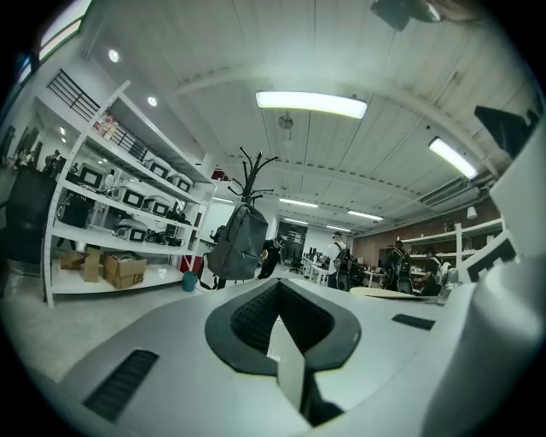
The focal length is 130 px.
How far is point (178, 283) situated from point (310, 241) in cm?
466.1

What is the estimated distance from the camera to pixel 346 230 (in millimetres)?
4981

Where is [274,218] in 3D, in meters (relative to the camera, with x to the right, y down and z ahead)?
(-0.017, 0.032, 5.134)

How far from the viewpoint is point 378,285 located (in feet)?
11.827

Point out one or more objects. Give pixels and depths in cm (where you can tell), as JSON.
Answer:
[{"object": "shelving", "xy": [98, 237]}, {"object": "bag", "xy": [238, 247], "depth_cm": 60.2}, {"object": "coat rack", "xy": [253, 166]}]

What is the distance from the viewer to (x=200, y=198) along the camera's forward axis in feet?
7.638

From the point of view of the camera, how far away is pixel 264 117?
66.75 inches

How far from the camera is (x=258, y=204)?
16.990 ft

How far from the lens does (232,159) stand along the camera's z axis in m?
2.930

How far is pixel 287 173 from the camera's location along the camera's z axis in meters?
3.110

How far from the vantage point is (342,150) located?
6.388ft

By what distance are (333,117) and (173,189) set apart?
233.4 cm

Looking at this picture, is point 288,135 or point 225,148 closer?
point 288,135

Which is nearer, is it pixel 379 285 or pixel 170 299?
pixel 170 299

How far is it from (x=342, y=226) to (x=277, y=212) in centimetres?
279.2

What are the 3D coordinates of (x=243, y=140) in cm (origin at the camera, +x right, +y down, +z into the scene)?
(-62.5, -156.6, 231.8)

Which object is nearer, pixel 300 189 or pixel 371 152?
pixel 371 152

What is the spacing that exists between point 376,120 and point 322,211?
3799 millimetres
